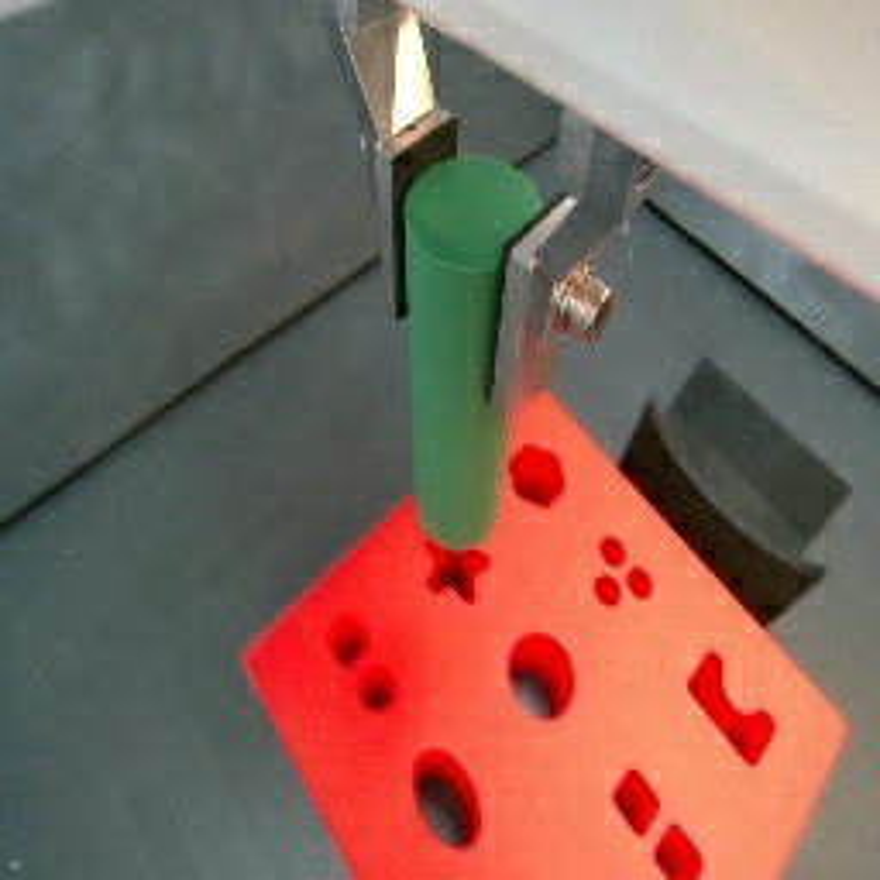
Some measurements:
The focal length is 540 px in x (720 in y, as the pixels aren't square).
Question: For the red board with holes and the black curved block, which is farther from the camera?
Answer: black curved block

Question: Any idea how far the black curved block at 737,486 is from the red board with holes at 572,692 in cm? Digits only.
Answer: 20

